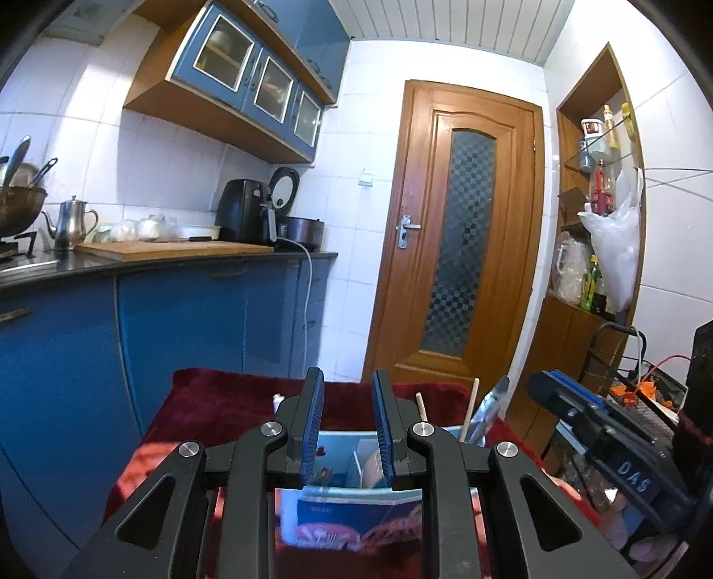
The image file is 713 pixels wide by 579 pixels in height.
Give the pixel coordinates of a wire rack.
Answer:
(633,383)

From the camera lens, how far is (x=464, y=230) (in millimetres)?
1342

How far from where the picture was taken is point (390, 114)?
4.346 ft

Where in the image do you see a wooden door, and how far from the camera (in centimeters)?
(459, 241), 135.9 centimeters

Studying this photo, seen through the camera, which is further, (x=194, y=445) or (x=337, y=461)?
(x=337, y=461)

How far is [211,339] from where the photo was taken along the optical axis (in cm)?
73.2

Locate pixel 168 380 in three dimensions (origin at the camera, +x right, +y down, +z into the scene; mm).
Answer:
(-465, 193, 575)

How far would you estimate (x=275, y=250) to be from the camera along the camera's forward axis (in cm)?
101.8

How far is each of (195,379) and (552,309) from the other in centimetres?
139.8

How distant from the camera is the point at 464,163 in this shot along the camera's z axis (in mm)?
1270

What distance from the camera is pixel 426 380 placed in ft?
4.949

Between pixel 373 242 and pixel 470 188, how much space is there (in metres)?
0.627

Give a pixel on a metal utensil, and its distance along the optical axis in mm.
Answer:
(490,412), 231 mm

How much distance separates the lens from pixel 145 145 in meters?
0.710

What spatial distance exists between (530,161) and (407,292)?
1.076m

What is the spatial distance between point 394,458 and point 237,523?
0.047 meters

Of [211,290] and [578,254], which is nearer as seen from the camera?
[211,290]

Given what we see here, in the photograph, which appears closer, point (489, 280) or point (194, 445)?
point (194, 445)

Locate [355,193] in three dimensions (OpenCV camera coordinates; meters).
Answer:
(0.030, -0.632, 1.475)

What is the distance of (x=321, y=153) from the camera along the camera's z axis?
1.477 metres
